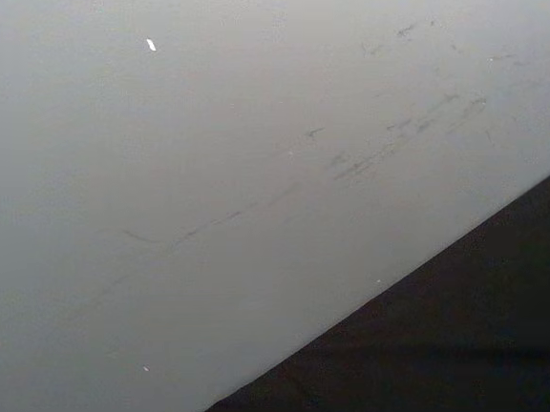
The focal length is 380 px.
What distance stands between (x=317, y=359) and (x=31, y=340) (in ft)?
0.838

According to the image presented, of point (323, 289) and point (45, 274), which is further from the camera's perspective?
point (323, 289)

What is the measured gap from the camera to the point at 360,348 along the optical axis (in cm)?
30.2

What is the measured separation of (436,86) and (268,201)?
25.2cm

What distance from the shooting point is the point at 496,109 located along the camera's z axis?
49.0cm

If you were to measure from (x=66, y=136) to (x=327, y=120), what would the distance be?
0.832 ft

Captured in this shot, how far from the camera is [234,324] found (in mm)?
401

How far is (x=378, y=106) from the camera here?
0.427 meters

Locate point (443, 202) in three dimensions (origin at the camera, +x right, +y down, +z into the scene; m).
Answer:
(0.213, -0.004, 0.474)

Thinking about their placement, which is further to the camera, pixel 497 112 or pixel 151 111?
pixel 497 112

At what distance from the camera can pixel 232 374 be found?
355mm

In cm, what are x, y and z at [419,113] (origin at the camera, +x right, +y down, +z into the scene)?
(17.3, -11.0, 44.9)

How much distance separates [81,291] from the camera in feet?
1.130

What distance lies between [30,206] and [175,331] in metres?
0.178

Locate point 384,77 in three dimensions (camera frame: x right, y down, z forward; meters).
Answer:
(0.124, -0.146, 0.425)

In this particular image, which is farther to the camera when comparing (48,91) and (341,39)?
(341,39)

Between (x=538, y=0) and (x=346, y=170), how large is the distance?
35.8 cm

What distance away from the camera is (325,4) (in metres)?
0.388

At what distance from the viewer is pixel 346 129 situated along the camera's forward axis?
417 millimetres

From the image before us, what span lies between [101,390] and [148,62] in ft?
1.036

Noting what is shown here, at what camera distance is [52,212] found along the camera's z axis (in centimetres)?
32.7
